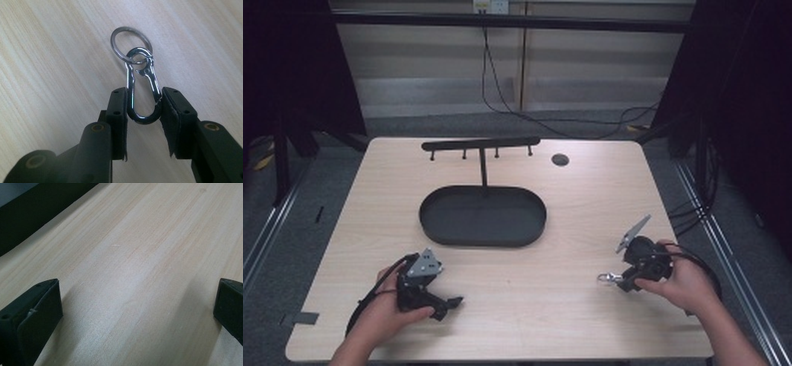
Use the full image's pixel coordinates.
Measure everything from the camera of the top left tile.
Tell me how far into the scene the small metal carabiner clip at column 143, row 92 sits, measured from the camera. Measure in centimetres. about 10.3 centimetres
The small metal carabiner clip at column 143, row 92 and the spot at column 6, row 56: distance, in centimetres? about 11.0 centimetres
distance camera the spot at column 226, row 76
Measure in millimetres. about 117 millimetres
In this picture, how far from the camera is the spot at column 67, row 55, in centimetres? about 12.7 centimetres
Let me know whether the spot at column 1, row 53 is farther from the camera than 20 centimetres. no
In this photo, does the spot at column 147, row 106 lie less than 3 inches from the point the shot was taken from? no
